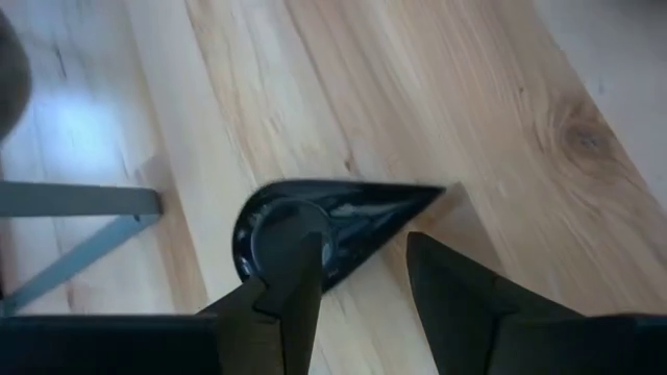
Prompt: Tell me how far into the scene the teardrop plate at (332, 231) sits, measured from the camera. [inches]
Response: Approx. 4.8in.

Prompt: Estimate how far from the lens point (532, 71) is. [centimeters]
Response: Approx. 10.7cm.

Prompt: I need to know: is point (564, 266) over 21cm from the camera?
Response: No.

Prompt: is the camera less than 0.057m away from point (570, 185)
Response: No.

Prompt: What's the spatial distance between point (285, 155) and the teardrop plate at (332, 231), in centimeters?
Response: Approx. 4.6cm.

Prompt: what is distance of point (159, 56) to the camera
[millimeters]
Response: Approx. 193mm.

